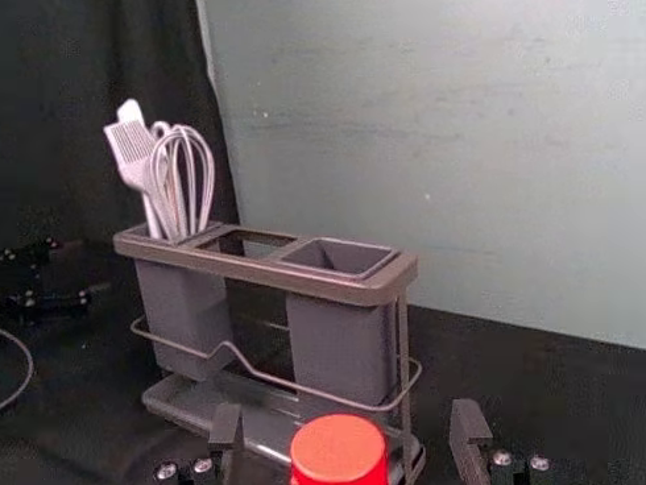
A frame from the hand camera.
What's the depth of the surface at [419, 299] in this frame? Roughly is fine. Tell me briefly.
The z-distance from the camera to the surface at [419, 299] is 37 inches.
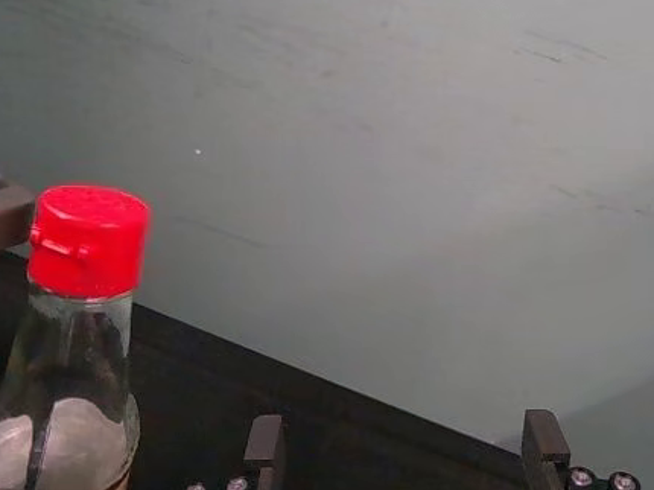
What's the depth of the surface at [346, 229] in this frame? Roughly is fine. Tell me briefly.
The z-distance from the camera to the surface at [346, 229] is 28 inches.
